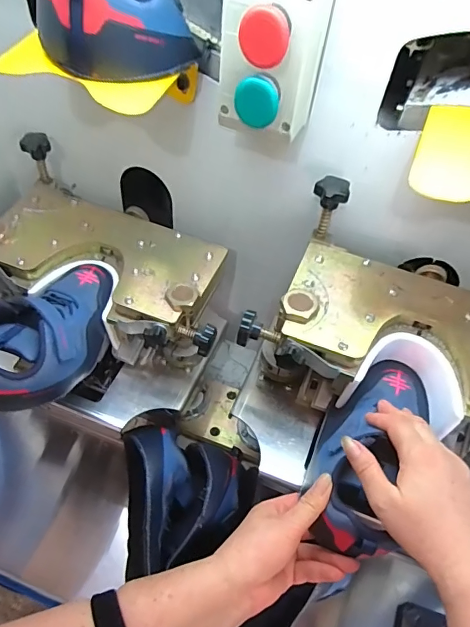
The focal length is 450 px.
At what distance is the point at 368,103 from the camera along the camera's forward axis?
46.6cm

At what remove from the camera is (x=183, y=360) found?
56.8 centimetres

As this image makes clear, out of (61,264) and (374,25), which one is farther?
(61,264)

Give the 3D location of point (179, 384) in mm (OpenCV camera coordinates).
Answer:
(-72, 95, 559)

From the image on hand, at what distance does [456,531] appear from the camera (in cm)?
29.6

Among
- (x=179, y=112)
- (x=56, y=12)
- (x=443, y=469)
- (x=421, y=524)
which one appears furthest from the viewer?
(x=179, y=112)

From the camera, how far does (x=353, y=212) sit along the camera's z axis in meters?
0.547

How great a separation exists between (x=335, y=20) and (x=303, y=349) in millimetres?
276

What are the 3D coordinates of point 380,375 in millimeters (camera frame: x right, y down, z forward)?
(158, 72, 487)

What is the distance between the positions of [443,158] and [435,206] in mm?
139

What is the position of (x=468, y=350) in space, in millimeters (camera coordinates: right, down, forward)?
(228, 41, 446)

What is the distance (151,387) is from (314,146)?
32.6 centimetres

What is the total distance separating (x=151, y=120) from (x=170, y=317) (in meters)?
0.223

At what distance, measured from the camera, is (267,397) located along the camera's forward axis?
508 millimetres

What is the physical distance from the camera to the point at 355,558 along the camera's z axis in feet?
1.178

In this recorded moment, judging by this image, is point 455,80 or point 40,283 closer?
point 455,80

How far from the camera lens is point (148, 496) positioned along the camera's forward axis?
0.465 meters

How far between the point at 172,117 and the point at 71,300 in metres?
0.230

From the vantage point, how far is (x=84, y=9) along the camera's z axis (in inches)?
15.29

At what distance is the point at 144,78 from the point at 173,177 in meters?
0.165

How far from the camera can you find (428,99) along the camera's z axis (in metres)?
0.465

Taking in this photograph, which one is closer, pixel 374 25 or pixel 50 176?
pixel 374 25

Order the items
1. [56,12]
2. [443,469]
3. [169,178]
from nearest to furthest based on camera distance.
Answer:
[443,469] → [56,12] → [169,178]
